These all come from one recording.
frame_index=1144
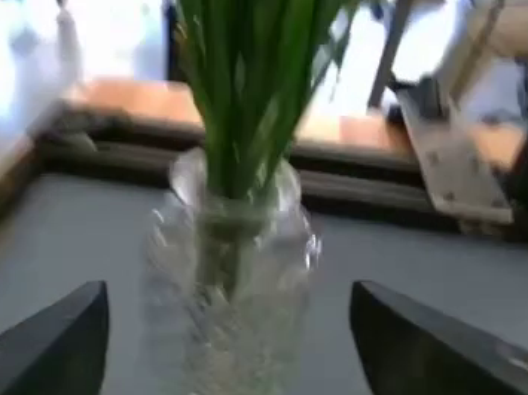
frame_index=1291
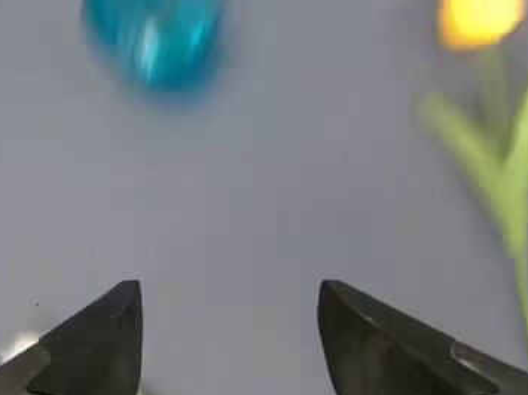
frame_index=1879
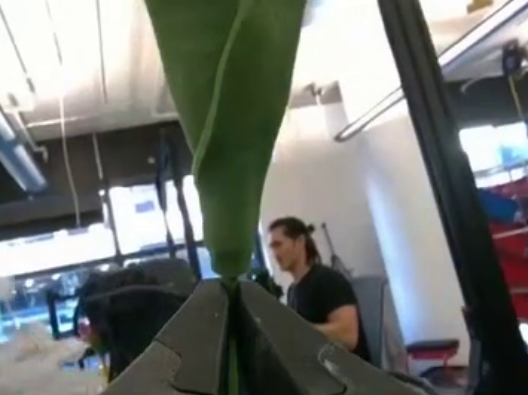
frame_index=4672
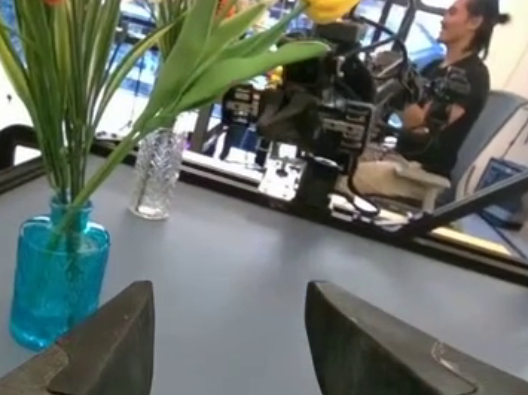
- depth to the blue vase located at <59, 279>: 12 inches
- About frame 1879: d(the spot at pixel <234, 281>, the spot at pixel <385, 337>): 86 inches
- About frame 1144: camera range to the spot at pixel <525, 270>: 13 inches
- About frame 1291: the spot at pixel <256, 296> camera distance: 12 inches
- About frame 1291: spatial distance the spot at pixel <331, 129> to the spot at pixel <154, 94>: 4 inches
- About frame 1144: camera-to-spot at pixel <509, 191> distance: 14 inches
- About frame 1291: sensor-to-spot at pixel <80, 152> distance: 12 inches
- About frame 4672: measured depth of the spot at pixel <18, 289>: 12 inches
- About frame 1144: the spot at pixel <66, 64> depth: 103 inches
